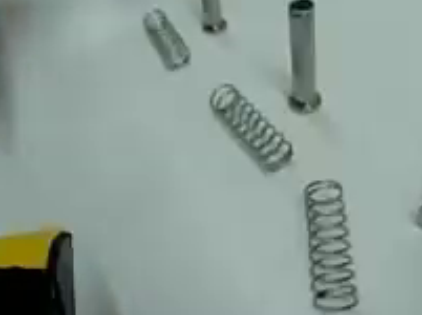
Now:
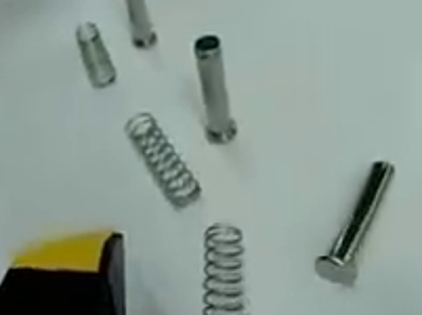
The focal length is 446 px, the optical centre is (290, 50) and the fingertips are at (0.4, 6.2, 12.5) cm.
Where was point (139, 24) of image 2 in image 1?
[210, 9]
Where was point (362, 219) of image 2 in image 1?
out of view
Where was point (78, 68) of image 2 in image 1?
[149, 52]
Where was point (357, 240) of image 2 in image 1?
out of view
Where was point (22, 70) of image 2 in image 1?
[86, 60]
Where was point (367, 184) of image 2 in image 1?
out of view
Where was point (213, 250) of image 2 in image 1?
[314, 207]
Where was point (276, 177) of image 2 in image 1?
[365, 139]
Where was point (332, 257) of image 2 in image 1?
out of view
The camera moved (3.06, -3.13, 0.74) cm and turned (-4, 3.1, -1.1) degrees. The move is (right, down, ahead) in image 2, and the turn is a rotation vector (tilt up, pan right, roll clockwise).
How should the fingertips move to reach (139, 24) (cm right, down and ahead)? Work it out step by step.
Same point in image 1: (210, 9)
Lens distortion: small
Corrected for the turn = (210, 9) rotated by (4, -3.1, 1.1) degrees = (185, -25)
Parallax in y = -25 - 24 = -49 px
Pixels from centre = -25 - 50 = -75 px
Depth = (focal length * move down - pixels from centre * move ahead) / parallax = (446 * (-3.13) - (-75) * 0.74) / (-49) = (-1395.98 - (-55.5)) / (-49) = -1340.48 / (-49) = 27.4 cm
Right of the camera ≈ -9.7 cm
Down from the camera ≈ -1.7 cm
Offset = (right, down, depth) - fingertips = (-9.7, -1.7, 27.4) - (0.4, 6.2, 12.5) = (-10.1, -7.9, 14.9) cm
Between the fingers? no
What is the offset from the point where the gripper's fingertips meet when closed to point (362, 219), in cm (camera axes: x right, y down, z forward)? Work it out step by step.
Same point in image 1: out of view, so can't triangulate
Depth by eye ≈ 17.9 cm
Right of the camera ≈ 3.1 cm
Down from the camera ≈ 7.2 cm
Offset = (right, down, depth) - fingertips = (3.1, 7.2, 17.9) - (0.4, 6.2, 12.5) = (2.7, 1.0, 5.4) cm
Between the fingers? no
